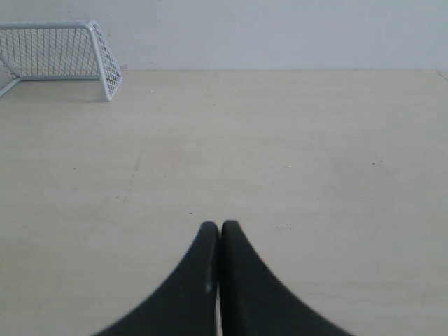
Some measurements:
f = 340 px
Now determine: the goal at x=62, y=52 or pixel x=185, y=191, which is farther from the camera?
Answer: the goal at x=62, y=52
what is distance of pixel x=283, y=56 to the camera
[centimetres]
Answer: about 65.3 cm
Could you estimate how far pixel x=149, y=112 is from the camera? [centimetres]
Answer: about 55.1 cm
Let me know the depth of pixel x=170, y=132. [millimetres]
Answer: about 502 mm
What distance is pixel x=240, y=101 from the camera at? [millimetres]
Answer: about 576 mm
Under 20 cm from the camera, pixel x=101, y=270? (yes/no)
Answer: no
